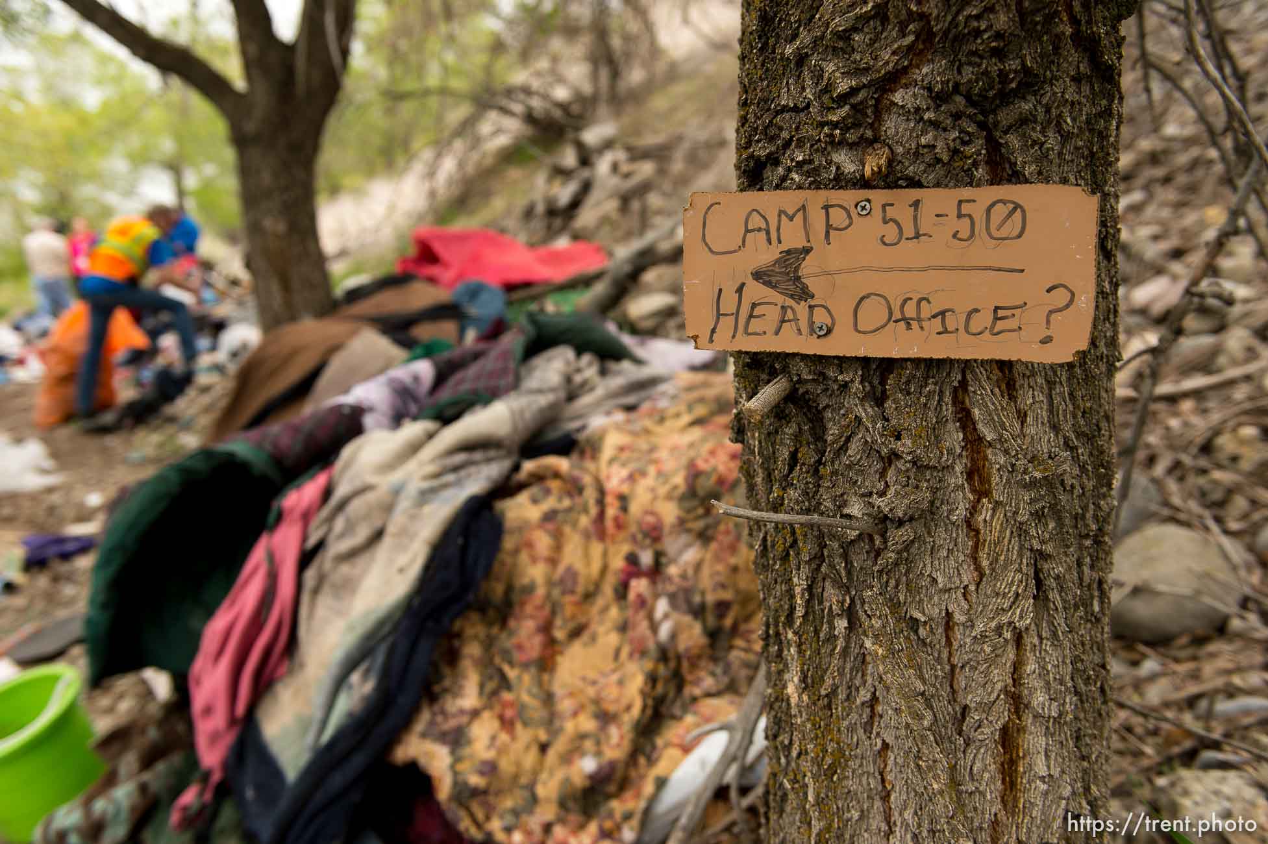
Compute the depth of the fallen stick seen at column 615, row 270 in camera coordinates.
2.67 metres
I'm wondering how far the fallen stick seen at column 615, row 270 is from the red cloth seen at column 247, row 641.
1.59 metres
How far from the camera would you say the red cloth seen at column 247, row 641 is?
1.50 metres
